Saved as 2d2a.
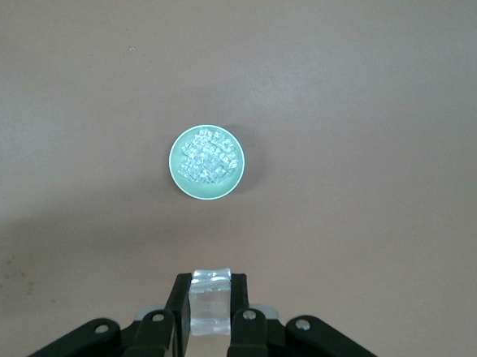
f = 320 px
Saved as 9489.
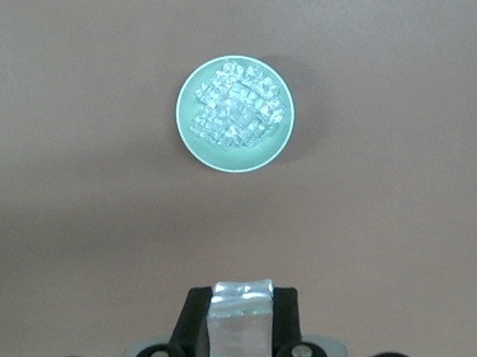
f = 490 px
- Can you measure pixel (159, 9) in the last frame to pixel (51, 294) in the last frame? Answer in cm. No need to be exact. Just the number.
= 40
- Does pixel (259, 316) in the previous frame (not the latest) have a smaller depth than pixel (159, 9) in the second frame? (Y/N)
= Y
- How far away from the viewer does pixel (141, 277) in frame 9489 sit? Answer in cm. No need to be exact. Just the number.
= 67
